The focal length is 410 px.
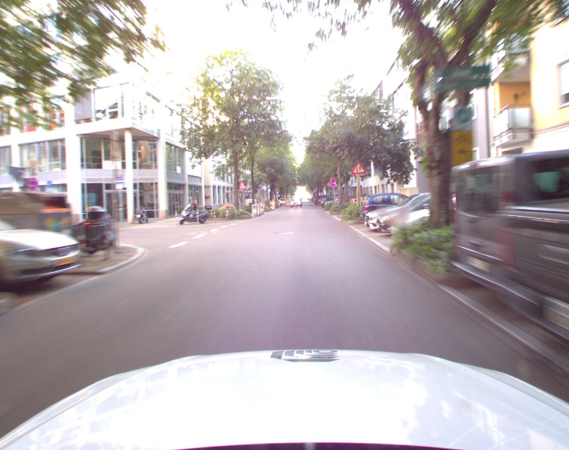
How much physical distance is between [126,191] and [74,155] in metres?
4.36

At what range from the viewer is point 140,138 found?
106 feet

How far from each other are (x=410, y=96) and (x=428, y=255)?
14.0ft

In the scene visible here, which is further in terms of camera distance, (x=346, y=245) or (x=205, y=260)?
(x=346, y=245)

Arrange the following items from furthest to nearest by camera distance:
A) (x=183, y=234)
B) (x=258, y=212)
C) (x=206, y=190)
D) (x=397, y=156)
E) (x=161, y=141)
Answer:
(x=206, y=190) → (x=258, y=212) → (x=161, y=141) → (x=397, y=156) → (x=183, y=234)

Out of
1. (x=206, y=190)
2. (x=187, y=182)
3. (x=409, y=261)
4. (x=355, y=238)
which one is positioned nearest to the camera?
(x=409, y=261)

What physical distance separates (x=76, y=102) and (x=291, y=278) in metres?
5.89

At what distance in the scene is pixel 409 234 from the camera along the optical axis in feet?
31.5

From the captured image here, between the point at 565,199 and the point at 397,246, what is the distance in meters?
6.51

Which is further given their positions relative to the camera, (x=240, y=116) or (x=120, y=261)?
(x=240, y=116)

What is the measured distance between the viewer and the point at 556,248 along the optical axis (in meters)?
2.91

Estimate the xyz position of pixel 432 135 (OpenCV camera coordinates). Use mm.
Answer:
(3340, -2007, 9006)

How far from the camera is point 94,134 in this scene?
3057cm

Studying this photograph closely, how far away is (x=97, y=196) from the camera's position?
3113 cm

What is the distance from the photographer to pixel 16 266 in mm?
7168

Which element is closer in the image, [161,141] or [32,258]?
[32,258]

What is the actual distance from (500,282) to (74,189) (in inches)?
1249

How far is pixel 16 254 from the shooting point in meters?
7.09

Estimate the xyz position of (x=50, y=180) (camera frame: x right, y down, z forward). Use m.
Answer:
(-15.98, -3.09, 28.30)

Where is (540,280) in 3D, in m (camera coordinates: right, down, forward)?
(2.03, 0.43, 3.21)

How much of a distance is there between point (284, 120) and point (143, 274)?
1143 inches

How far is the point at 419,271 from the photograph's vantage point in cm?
788

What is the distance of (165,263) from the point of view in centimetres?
1009
